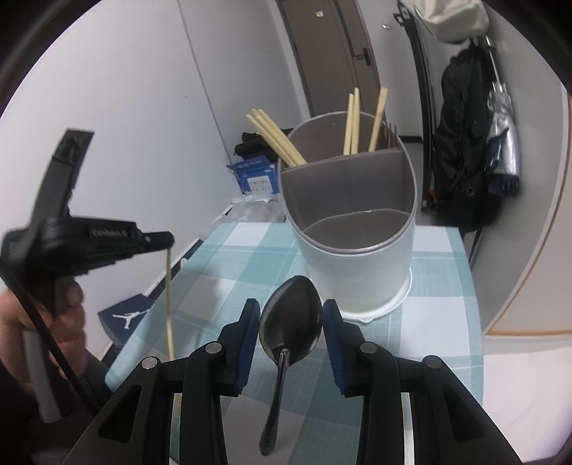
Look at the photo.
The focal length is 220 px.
Calculate the distance from pixel (365, 305) to pixel (367, 228).
A. 0.139 m
B. 0.075 m
Answer: B
Which of these is closer to the viewer: pixel (365, 305) or pixel (336, 363)?
A. pixel (365, 305)
B. pixel (336, 363)
Answer: B
What depth does the camera see pixel (228, 104) at?
A. 1.210 m
B. 1.960 m
Answer: A
Please estimate how far pixel (336, 363) lies from pixel (225, 423).
A. 0.164 m
B. 0.075 m
C. 0.111 m
D. 0.242 m
Answer: A
is pixel (304, 307) nearer to camera compared to pixel (225, 423)
A. No
B. Yes
Answer: B
How far does the camera sit from pixel (367, 228)?
A. 0.338 m
B. 0.163 m
Answer: B
Tell me the distance from the viewpoint to pixel (320, 169).
A. 0.178 m
B. 0.554 m
C. 0.314 m
D. 0.978 m
Answer: A
What is the true 3D distance from pixel (228, 104) to pixel (304, 307)?
A. 3.188 m
B. 1.542 m
Answer: B
